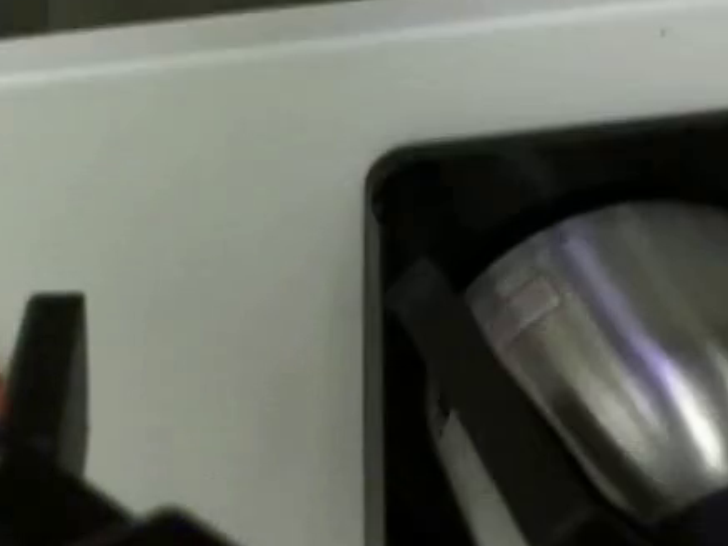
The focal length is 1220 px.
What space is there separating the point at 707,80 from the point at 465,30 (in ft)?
0.336

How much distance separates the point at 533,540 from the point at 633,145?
0.174 meters

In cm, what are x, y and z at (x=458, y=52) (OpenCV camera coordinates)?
(3.5, -8.4, 46.8)

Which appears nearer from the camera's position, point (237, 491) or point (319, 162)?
point (319, 162)

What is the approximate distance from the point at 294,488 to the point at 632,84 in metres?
0.233

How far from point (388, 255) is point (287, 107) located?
0.246 feet

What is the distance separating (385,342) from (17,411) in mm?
386

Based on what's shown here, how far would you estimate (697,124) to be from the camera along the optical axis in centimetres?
50.4

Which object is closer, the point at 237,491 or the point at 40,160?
the point at 40,160

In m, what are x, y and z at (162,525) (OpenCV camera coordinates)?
(-0.016, 0.020, 0.096)

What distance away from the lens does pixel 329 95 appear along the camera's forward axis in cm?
46.4

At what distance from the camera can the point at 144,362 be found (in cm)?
51.0

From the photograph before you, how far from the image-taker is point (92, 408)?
518 mm

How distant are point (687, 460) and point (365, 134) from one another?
0.545ft

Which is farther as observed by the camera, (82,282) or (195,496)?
(195,496)

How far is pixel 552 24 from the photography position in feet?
1.553

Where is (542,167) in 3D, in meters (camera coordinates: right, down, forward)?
(0.069, -0.042, 0.495)

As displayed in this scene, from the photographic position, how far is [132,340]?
0.503 metres

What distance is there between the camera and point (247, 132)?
464 mm

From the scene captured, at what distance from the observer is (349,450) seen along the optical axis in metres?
0.564

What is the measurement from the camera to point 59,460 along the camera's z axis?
123mm
